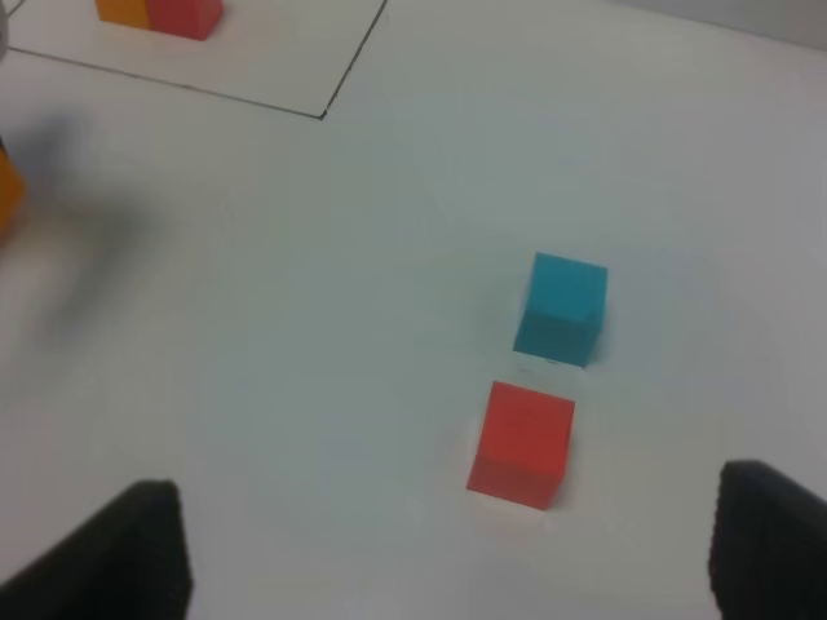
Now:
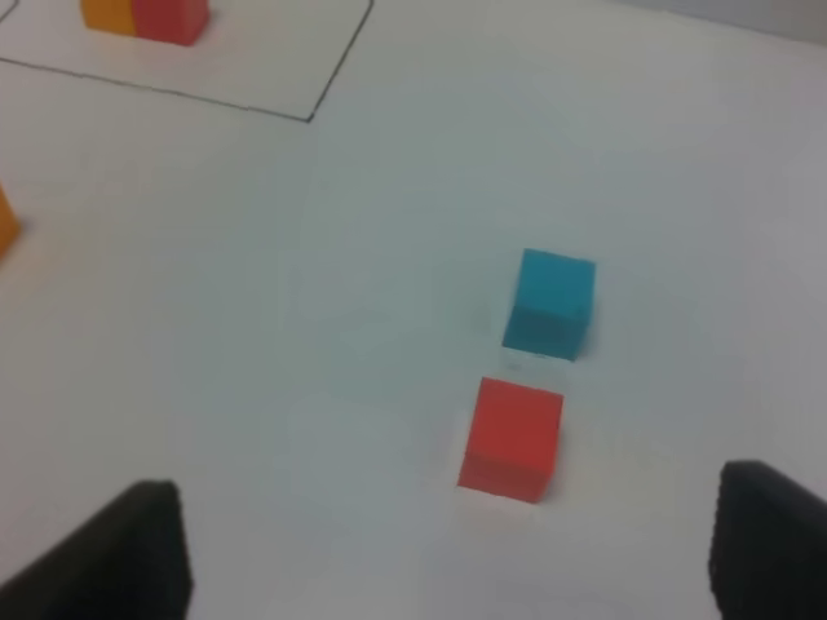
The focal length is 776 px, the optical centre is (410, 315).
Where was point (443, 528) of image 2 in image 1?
[451, 533]
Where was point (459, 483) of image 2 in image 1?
[468, 487]
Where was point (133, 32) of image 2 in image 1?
[147, 26]
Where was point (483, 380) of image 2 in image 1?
[495, 384]
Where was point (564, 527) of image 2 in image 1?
[572, 534]
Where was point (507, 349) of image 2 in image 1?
[518, 354]
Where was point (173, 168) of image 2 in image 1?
[185, 163]
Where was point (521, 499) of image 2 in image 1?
[530, 504]
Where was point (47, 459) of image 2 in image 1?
[55, 454]
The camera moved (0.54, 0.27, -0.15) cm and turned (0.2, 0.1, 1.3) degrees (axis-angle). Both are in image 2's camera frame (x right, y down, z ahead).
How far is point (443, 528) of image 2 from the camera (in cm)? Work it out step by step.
Match in image 1: (451, 533)
Lens distortion: small
With the camera's turn undone = (451, 533) rotated by (-0.2, -0.1, -1.3) degrees = (455, 535)
Parallax in x = 455 − 443 = 12 px
Pixels from centre = 455 − 410 = 45 px
Depth = (focal length × move right − pixels from centre × move ahead) / parallax = (776 × 0.54 − 45 × (-0.15)) / 12 = (419.04 − (-6.75)) / 12 = 425.79 / 12 = 35.5 cm
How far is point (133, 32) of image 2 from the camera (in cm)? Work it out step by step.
Match in image 1: (147, 26)
Lens distortion: small
With the camera's turn undone = (147, 26) rotated by (-0.2, -0.1, -1.3) degrees = (139, 35)
Parallax in x = 139 − 133 = 6 px, too small to triangulate
Estimated depth ≈ 60.0 cm
